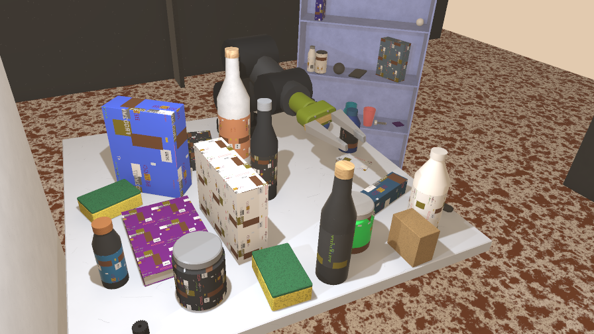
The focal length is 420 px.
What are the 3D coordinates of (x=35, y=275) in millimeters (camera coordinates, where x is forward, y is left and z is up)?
(891, 555, -230)

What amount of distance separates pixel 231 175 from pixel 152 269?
21.1cm

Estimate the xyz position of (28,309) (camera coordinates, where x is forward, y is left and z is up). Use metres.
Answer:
(0.778, 0.498, -0.265)

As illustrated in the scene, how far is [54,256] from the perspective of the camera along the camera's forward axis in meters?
1.148

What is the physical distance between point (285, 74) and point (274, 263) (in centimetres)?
50.4

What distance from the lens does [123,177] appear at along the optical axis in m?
0.945

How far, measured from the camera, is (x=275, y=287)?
685 mm

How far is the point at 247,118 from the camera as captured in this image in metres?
0.984

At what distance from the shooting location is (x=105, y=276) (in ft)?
2.295

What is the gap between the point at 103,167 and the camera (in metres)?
1.038

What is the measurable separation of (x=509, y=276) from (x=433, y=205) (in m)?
1.414

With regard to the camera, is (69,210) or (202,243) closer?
(202,243)

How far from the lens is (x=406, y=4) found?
231.0cm

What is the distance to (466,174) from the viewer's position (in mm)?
2704

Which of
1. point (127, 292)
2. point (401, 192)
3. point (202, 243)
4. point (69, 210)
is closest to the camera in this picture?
point (202, 243)

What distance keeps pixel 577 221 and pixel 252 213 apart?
2303mm

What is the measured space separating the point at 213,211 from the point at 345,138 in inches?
18.04

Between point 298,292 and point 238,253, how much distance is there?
5.44 inches

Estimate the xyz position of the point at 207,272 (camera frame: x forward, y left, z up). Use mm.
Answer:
(642, 136, -160)

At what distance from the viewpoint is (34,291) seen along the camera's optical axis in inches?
33.52

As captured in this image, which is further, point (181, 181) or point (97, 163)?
point (97, 163)

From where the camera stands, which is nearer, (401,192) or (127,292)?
(127,292)

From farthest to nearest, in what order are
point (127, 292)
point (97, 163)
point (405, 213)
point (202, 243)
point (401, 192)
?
point (97, 163), point (401, 192), point (405, 213), point (127, 292), point (202, 243)
